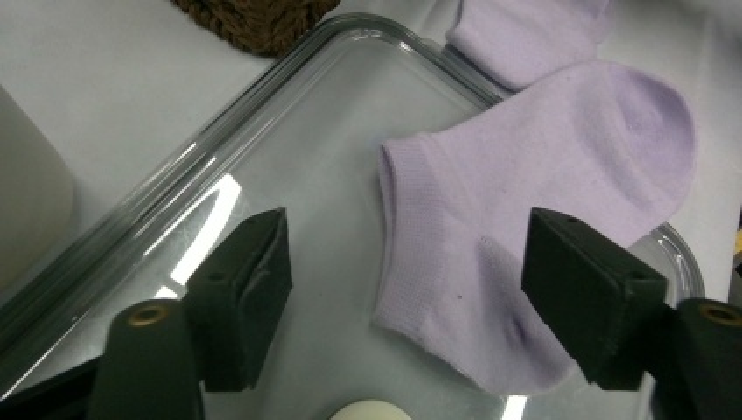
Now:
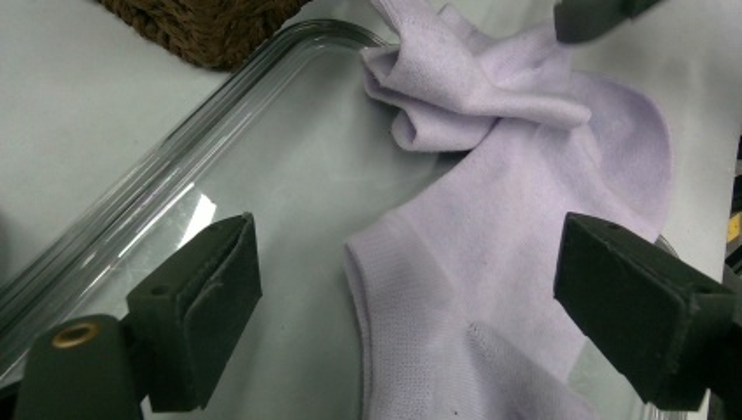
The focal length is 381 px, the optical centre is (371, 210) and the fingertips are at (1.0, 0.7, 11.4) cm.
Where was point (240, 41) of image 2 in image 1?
[286, 29]
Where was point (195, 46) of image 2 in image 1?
[247, 32]
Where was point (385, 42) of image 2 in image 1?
[418, 37]
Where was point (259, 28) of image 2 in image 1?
[303, 19]
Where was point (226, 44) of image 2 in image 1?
[275, 32]
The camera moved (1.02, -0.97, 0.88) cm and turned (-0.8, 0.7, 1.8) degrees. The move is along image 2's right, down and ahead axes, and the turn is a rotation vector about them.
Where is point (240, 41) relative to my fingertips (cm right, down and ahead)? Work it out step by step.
Match in image 1: (286, 29)
Lens distortion: small
Corrected for the turn = (286, 29) rotated by (0.8, -0.7, -1.8) degrees = (275, 25)
Parallax in x = 275 - 240 = 35 px
Pixels from centre = 275 - 371 = -96 px
Depth = (focal length * move right - pixels from centre * move ahead) / parallax = (381 * 1.02 - (-96) * 0.88) / 35 = (388.62 - (-84.48)) / 35 = 473.1 / 35 = 13.5 cm
Right of the camera = (x - centre x) * depth / focal length = (240 - 371) * 13.5 / 381 = -4.6 cm
Down from the camera = (y - centre y) * depth / focal length = (41 - 210) * 13.5 / 381 = -6.0 cm
Offset = (right, down, depth) - fingertips = (-4.6, -6.0, 13.5) - (1.0, 0.7, 11.4) = (-5.6, -6.7, 2.1) cm
If I closed now, would that point be between the fingertips? no
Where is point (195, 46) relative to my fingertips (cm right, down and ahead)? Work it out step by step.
Match in image 1: (247, 32)
Lens distortion: small
Corrected for the turn = (247, 32) rotated by (0.8, -0.7, -1.8) degrees = (235, 29)
Parallax in x = 235 - 195 = 40 px
Pixels from centre = 235 - 371 = -136 px
Depth = (focal length * move right - pixels from centre * move ahead) / parallax = (381 * 1.02 - (-136) * 0.88) / 40 = (388.62 - (-119.68)) / 40 = 508.3 / 40 = 12.7 cm
Right of the camera = (x - centre x) * depth / focal length = (195 - 371) * 12.7 / 381 = -5.9 cm
Down from the camera = (y - centre y) * depth / focal length = (46 - 210) * 12.7 / 381 = -5.5 cm
Offset = (right, down, depth) - fingertips = (-5.9, -5.5, 12.7) - (1.0, 0.7, 11.4) = (-6.9, -6.2, 1.3) cm
If I closed now, would that point be between the fingertips? no
